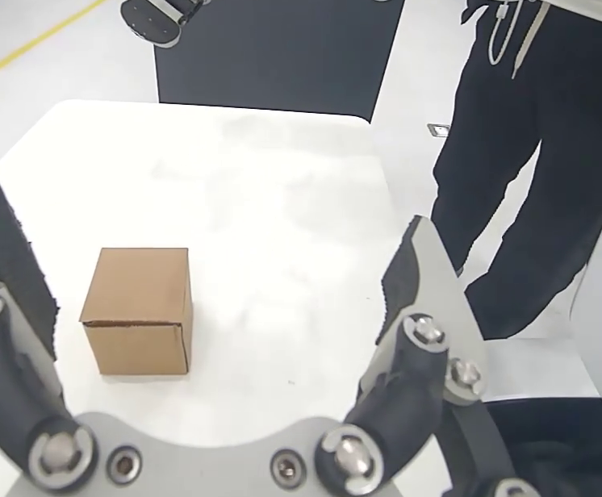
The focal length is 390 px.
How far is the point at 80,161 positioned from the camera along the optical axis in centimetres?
53.1

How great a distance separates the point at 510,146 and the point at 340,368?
27.87 inches

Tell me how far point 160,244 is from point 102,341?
173 millimetres

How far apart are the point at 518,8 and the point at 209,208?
606mm

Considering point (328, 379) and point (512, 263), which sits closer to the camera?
point (328, 379)

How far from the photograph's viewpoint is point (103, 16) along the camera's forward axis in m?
2.93

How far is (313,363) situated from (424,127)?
2.02 m

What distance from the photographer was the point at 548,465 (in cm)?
78.1

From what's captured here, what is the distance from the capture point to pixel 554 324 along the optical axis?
1351mm

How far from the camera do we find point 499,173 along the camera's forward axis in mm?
940

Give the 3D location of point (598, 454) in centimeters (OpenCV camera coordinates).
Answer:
(47.5, 33.0, 73.6)

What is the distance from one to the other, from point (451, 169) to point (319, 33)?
53.6 cm

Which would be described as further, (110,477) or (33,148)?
(33,148)

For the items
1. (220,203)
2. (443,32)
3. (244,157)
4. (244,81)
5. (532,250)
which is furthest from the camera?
(443,32)

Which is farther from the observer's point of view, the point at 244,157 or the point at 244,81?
the point at 244,81

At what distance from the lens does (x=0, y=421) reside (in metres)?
0.06

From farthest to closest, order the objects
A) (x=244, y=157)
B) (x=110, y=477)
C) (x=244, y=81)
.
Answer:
1. (x=244, y=81)
2. (x=244, y=157)
3. (x=110, y=477)

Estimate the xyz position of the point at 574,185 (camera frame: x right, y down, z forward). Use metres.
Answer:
(0.481, -0.115, 0.780)

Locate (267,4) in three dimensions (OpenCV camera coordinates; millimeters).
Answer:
(-80, -692, 1025)

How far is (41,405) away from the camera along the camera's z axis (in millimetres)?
62

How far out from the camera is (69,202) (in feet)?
1.55

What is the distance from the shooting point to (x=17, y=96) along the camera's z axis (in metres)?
1.84

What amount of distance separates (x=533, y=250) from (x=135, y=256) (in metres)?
0.84
